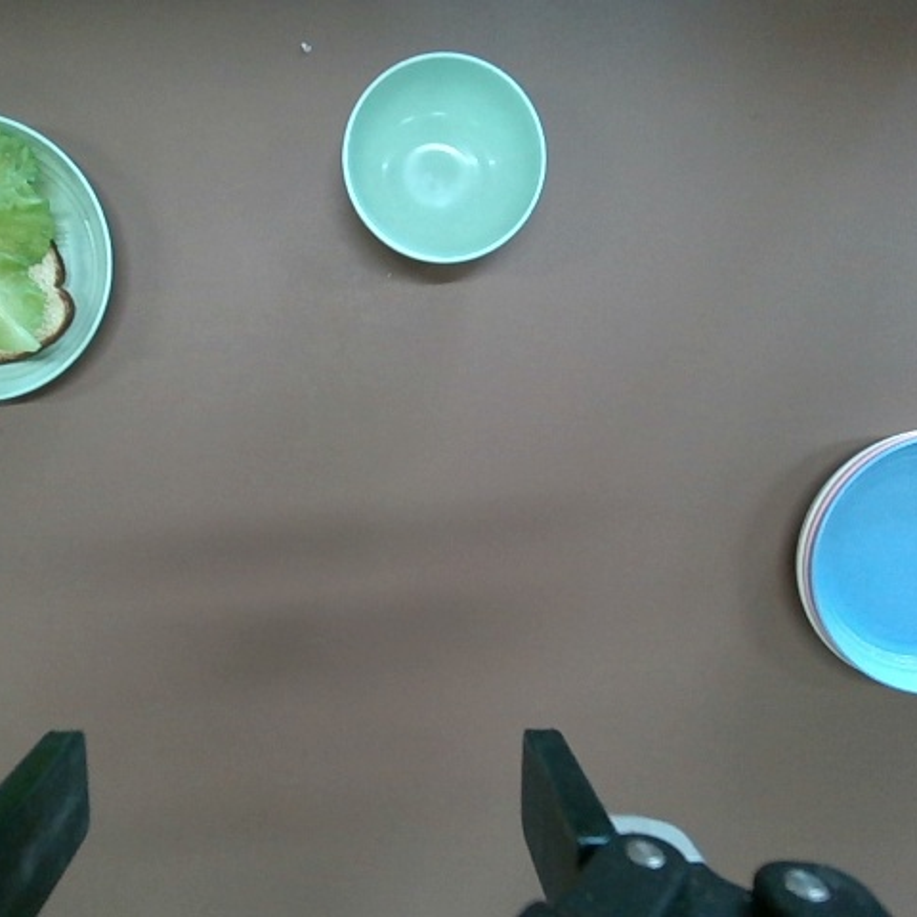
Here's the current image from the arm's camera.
The camera is separated from the pale green bowl at <444, 138> by 52 cm.
Edge to edge, the pale green bowl at <444, 138> spans 14 cm.
